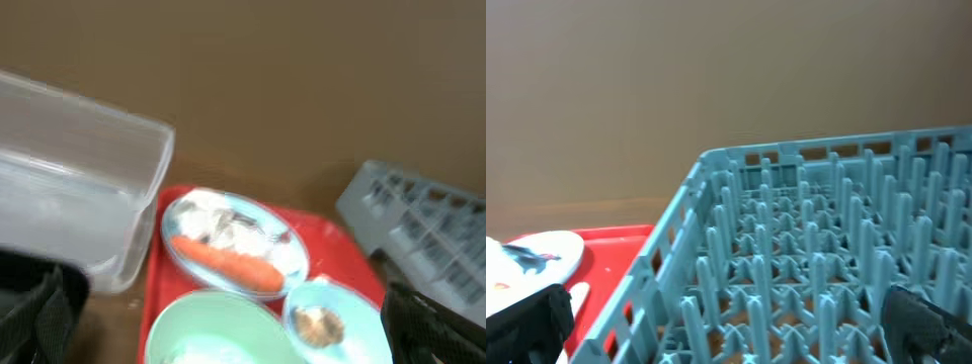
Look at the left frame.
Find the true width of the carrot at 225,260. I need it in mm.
Approximately 28 mm
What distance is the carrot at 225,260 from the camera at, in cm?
Approximately 35.1 cm
